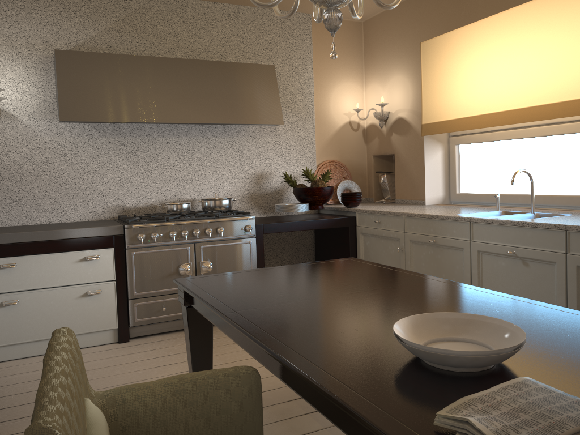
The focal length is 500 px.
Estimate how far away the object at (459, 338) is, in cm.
113.1
